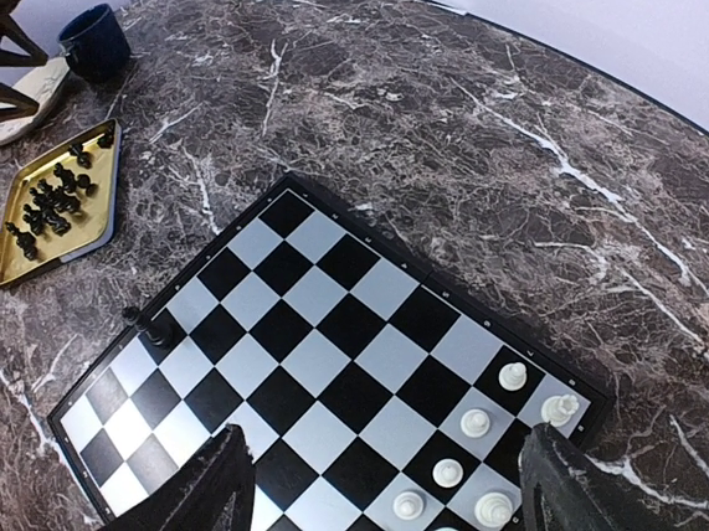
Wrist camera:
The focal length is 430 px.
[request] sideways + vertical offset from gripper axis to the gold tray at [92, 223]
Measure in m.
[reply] left 0.28 meters / down 0.05 meters
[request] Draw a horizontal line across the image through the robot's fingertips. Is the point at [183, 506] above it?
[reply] no
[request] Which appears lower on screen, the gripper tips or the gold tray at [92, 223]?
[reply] the gripper tips
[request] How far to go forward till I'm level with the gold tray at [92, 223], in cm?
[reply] 25 centimeters
